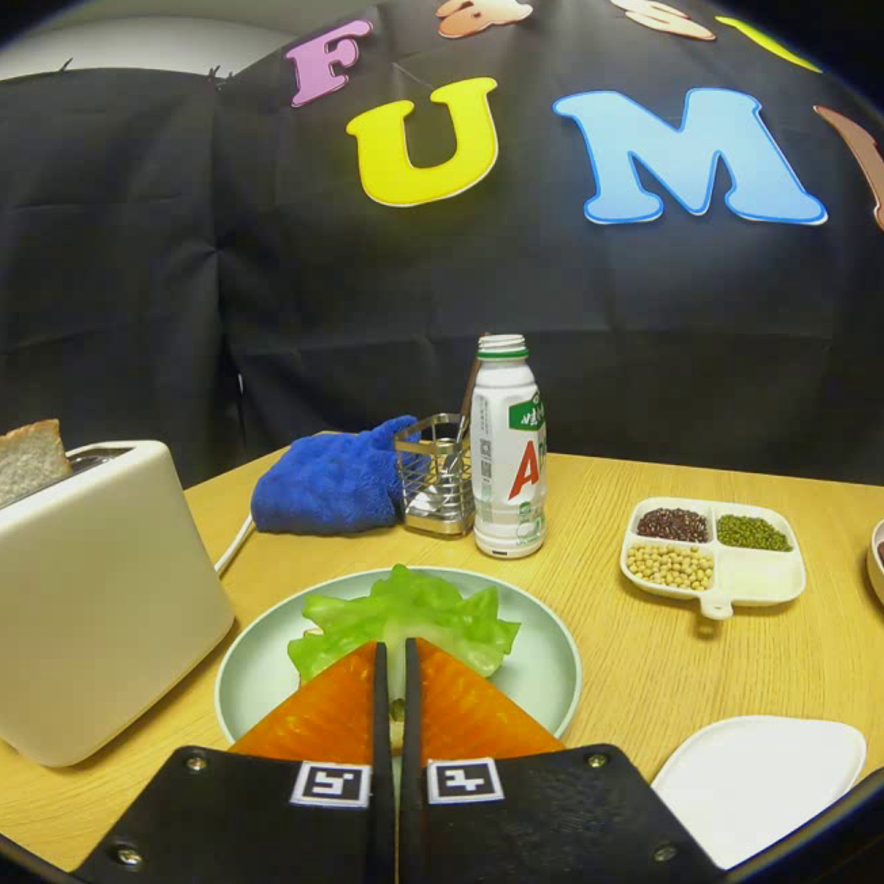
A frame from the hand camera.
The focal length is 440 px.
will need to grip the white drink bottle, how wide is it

6.2 cm.

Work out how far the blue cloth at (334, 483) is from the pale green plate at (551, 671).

31.5 cm.

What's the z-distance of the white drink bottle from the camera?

33.9 cm.

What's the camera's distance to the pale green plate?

21.3 cm.

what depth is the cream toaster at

17.0 cm.

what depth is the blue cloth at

46.4 cm.

